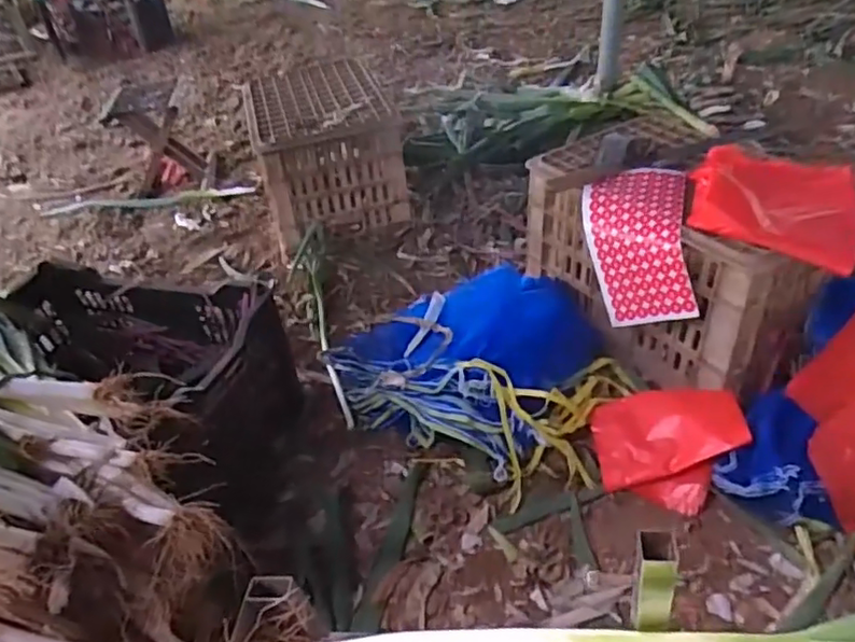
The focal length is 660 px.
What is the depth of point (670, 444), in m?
0.954
